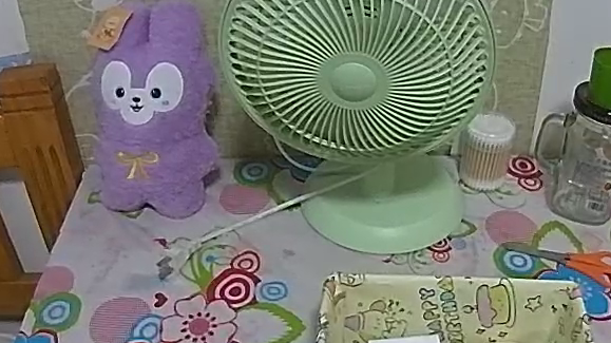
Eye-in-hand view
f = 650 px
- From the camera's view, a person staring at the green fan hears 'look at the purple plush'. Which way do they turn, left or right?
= left
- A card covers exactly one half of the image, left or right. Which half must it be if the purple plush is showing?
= right
